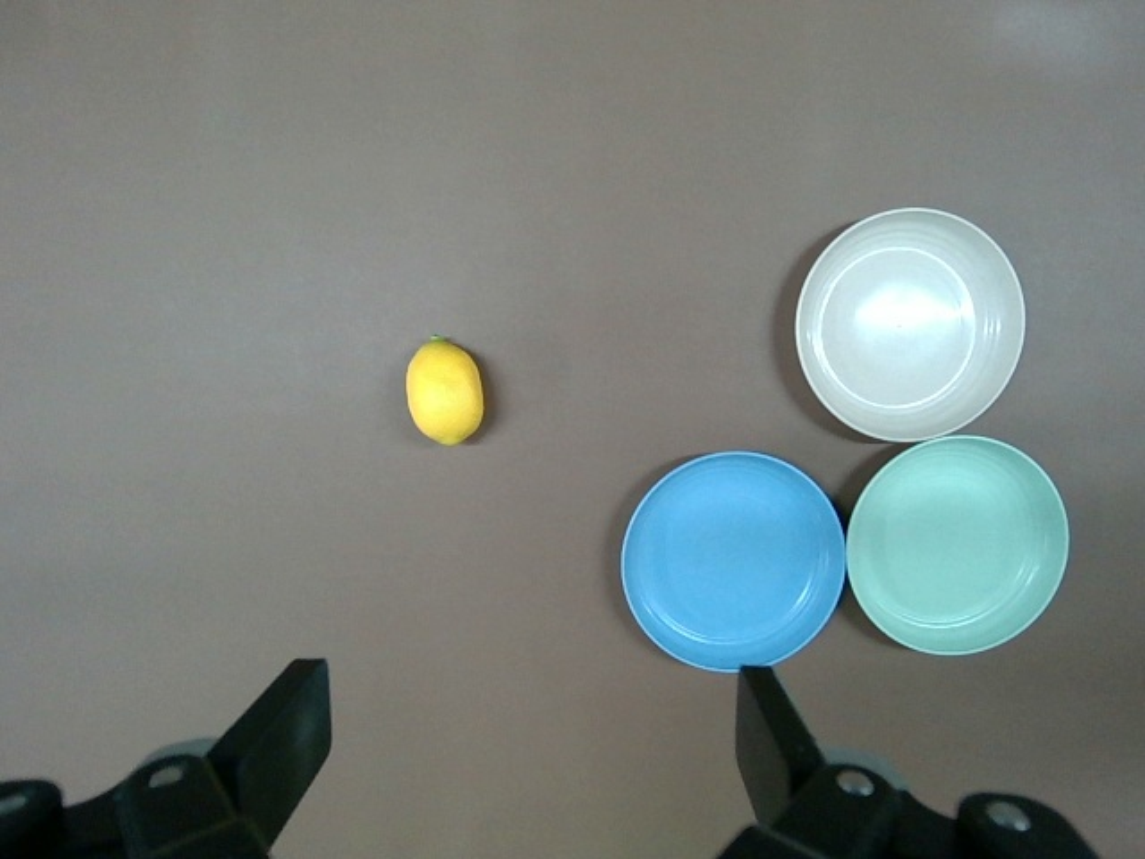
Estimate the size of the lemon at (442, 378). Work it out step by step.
True size ≈ 9.0 cm
Edges: (439, 336), (449, 443)
Apparent size = √((449 - 439)² + (443 - 336)²) = 107 px
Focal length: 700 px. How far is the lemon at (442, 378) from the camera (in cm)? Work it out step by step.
Distance from the camera = focal length · true size / apparent size = 700 · 9.0 / 107 = 58.9 cm
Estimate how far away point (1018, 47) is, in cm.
59.1
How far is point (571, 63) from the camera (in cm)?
59.2
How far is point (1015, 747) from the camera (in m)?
0.647
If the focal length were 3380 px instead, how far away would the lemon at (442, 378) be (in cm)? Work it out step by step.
Distance from the camera = focal length · true size / apparent size = 3380 · 9.0 / 107 = 284.3 cm
